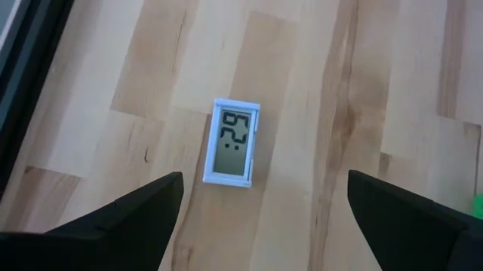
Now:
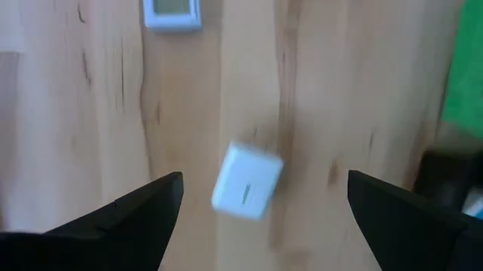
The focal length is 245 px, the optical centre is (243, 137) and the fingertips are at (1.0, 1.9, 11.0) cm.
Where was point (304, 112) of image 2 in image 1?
out of view
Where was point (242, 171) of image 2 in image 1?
out of view
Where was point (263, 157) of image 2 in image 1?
out of view
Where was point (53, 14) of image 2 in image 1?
[123, 151]
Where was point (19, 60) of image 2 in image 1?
[78, 184]
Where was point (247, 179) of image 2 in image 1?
out of view
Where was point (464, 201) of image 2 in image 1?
out of view
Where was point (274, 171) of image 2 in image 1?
out of view
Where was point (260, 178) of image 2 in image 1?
out of view
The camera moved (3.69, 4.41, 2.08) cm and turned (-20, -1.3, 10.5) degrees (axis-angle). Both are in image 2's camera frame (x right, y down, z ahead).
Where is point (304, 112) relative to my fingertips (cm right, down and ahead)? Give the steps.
In image 1: out of view, so can't triangulate
Estimated depth ≈ 18.3 cm
Right of the camera = (x − centre x) × depth / focal length = (304 − 243) × 18.3 / 245 = 4.6 cm
Down from the camera = (y − centre y) × depth / focal length = (112 − 137) × 18.3 / 245 = -1.9 cm
Offset = (right, down, depth) − fingertips = (4.6, -1.9, 18.3) − (1.0, 1.9, 11.0) = (3.6, -3.8, 7.3) cm
Between the fingers? no
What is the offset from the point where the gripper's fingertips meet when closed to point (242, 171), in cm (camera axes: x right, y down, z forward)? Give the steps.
In image 1: out of view, so can't triangulate
Estimated depth ≈ 15.9 cm
Right of the camera = (x − centre x) × depth / focal length = (242 − 243) × 15.9 / 245 = -0.1 cm
Down from the camera = (y − centre y) × depth / focal length = (171 − 137) × 15.9 / 245 = 2.2 cm
Offset = (right, down, depth) − fingertips = (-0.1, 2.2, 15.9) − (1.0, 1.9, 11.0) = (-1.1, 0.3, 4.9) cm
Between the fingers? no
